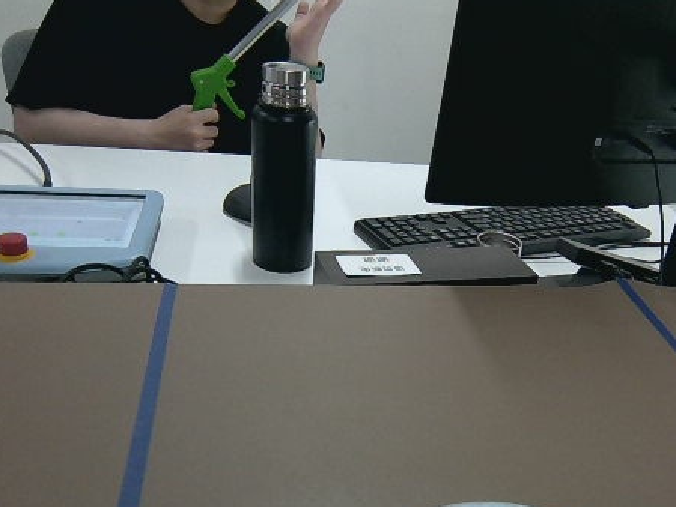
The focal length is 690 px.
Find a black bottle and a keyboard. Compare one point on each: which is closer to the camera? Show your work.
Black bottle: at (283, 118), depth ≈ 73.3 cm
Keyboard: at (538, 226), depth ≈ 100.3 cm
Depths: 73.3 < 100.3
Closer: black bottle
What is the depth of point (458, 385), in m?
0.480
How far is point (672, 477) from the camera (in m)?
0.424
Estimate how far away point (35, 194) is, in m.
0.846
